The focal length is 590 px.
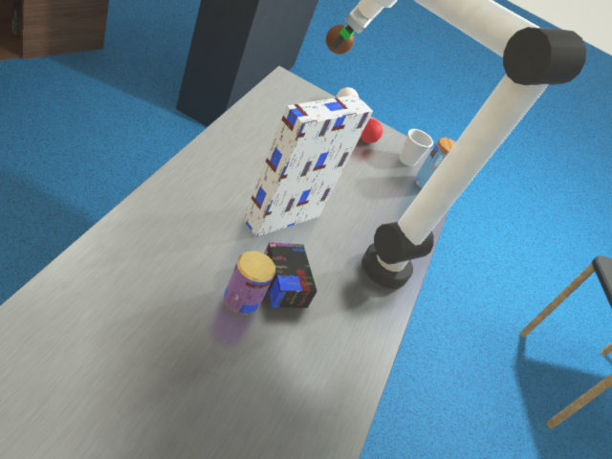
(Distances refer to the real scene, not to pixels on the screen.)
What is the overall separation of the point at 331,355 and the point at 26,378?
1.762 feet

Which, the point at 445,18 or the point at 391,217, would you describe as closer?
the point at 445,18

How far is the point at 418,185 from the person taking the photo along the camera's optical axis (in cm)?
164.5

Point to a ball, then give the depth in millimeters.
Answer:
[334,36], 1352 millimeters

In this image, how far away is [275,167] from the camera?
3.900 ft

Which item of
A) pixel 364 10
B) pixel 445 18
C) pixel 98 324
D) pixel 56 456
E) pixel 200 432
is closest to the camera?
pixel 56 456

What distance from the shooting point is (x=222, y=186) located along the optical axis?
4.519 ft

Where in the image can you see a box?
[305, 162]

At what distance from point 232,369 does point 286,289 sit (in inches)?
7.40

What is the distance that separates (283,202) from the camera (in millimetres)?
1263

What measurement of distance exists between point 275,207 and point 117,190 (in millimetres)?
1053

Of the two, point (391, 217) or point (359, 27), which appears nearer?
point (359, 27)

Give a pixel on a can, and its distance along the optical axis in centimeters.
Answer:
(249, 282), 107.9 centimeters

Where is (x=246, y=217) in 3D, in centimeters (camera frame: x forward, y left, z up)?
(131.3, 13.2, 2.6)

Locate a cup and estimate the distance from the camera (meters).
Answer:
[415,147], 1.654 meters

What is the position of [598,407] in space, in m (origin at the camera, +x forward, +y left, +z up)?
(2.190, -1.080, -0.659)

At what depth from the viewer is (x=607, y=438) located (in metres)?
2.103

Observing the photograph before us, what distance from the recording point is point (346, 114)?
3.832 feet

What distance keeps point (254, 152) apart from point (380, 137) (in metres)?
0.394

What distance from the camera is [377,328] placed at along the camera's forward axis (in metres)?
1.241

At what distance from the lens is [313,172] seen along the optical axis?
1.247 metres
